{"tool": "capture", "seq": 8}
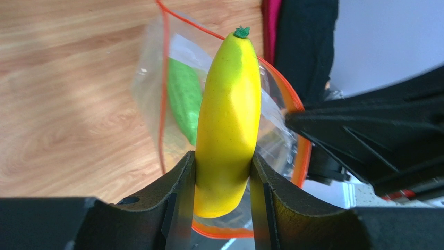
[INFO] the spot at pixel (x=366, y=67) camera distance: 61.9 cm
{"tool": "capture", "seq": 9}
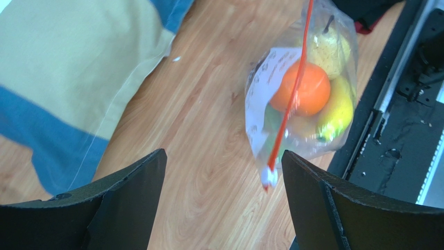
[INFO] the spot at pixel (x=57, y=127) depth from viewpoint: 28.5 cm
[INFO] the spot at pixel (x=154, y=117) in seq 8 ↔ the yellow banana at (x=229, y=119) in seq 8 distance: 25.3 cm
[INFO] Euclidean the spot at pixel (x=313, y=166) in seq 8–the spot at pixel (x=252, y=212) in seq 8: 38.6 cm
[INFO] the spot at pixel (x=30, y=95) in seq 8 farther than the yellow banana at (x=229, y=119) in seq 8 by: 13.4 cm
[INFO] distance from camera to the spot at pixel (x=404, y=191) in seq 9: 38.0 cm
